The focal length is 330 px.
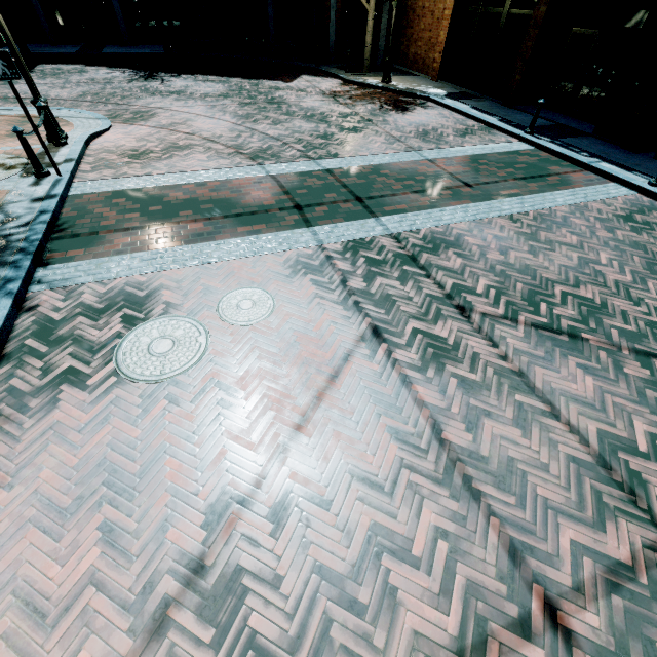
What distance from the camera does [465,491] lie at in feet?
9.34

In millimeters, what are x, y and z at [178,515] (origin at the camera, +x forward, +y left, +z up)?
(2637, 1207, -1504)

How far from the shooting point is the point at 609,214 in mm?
6703

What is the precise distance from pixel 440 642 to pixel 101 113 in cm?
1466

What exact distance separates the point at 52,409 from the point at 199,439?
155cm

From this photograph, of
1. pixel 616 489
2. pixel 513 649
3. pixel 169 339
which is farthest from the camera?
pixel 169 339

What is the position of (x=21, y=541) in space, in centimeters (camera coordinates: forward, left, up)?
(248, 232, -161)

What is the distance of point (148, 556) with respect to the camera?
2.44 m

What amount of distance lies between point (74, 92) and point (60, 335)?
1367cm

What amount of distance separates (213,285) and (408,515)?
3.70 metres

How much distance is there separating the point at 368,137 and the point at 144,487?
10.2 m

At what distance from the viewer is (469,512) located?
2727mm

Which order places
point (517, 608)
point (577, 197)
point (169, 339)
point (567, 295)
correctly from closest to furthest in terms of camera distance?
point (517, 608)
point (169, 339)
point (567, 295)
point (577, 197)

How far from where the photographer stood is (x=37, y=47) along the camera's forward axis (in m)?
18.6

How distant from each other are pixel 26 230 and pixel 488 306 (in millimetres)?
7180

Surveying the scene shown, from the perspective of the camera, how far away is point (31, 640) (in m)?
2.12

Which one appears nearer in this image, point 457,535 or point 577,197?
point 457,535

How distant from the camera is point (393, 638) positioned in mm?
2182

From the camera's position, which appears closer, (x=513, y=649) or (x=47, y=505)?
(x=513, y=649)

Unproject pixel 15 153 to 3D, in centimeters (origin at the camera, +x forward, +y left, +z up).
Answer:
(756, 719, 403)

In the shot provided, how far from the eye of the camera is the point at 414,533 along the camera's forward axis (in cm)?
261

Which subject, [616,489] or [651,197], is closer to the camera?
[616,489]

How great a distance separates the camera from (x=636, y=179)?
7.71 m
